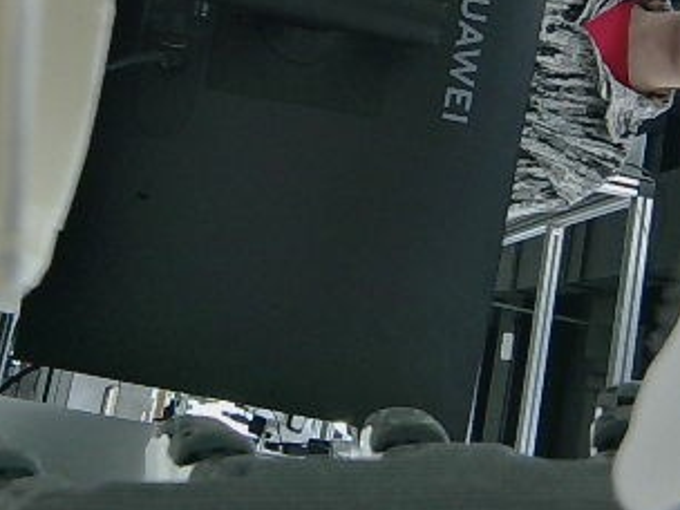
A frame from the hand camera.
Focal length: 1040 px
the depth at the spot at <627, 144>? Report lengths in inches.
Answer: I'd estimate 56.0 inches.
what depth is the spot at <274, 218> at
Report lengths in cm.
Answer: 69.3 centimetres.
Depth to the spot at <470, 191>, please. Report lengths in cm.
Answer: Roughly 69.3 centimetres.
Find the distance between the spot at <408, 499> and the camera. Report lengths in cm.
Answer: Close to 11.0 centimetres.
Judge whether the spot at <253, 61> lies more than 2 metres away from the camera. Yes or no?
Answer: No.
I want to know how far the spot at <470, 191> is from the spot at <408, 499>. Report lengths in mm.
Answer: They're about 593 millimetres apart.
